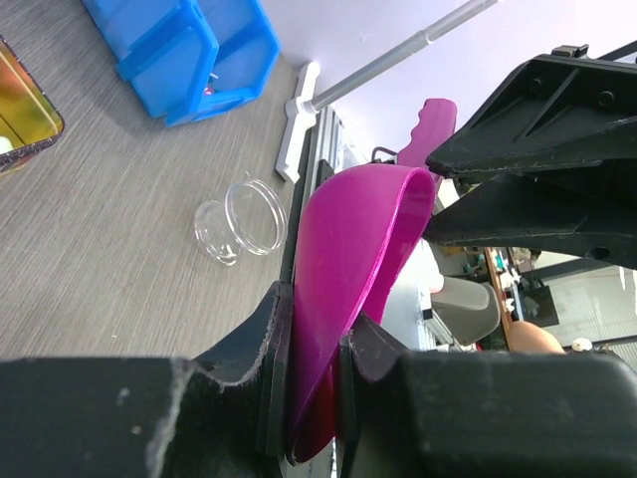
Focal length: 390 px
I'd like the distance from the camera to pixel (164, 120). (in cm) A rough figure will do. Around 39 centimetres.
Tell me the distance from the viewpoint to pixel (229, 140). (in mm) Around 510 millimetres.
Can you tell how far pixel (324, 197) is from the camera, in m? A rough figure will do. Around 0.14 metres.
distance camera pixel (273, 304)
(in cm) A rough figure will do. Around 11 centimetres.
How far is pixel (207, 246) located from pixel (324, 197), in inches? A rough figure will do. Around 12 inches.
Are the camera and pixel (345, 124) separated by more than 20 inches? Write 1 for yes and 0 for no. 1
